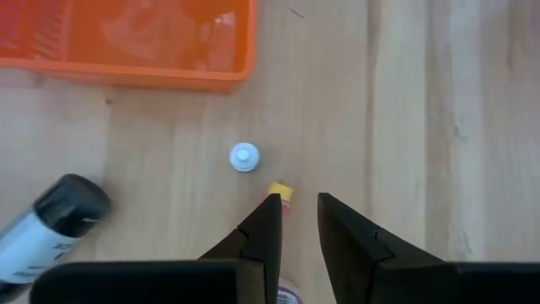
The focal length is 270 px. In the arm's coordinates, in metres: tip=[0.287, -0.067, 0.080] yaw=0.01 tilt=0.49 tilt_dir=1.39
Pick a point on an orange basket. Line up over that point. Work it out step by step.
Orange basket: pixel (165, 43)
Spot straight below the gripper: (275, 197)
Offset right in the picture ≈ -0.080 m
Offset up in the picture ≈ 0.111 m
Picture right, in the arm's axes = (cos(yaw), sin(yaw)) = (cos(0.01), sin(0.01)) = (1.000, 0.010)
Picture up, in the arm's axes = (-sin(yaw), cos(yaw)) = (-0.010, 1.000)
Move = offset right × picture right + offset up × picture up = -0.080 × (1.000, 0.010) + 0.111 × (-0.010, 1.000) = (-0.081, 0.110) m
New position = tip + move = (0.287, -0.067) + (-0.081, 0.110) = (0.206, 0.043) m
Length of the move = √((-0.081)² + 0.110²) = 0.137 m
Lined up already (within 0.02 m)? 0.137 ≥ 0.02, so no
